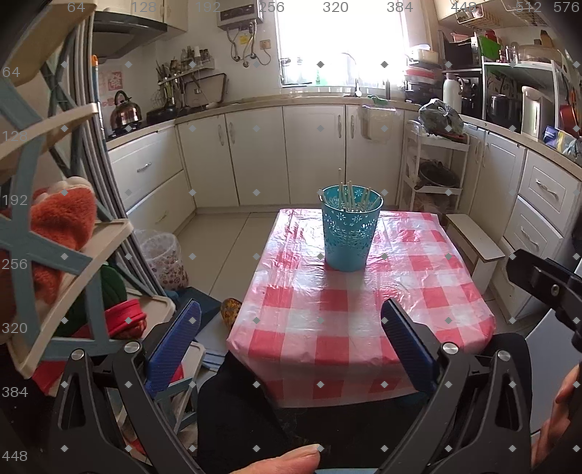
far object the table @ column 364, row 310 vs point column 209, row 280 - point column 209, row 280
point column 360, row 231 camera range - 418 mm
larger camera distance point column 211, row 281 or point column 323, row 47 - point column 323, row 47
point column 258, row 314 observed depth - 404 mm
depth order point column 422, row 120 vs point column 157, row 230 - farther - point column 157, row 230
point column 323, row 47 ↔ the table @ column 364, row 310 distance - 1941 mm
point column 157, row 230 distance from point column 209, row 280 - 475 mm
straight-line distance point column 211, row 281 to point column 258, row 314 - 788 mm
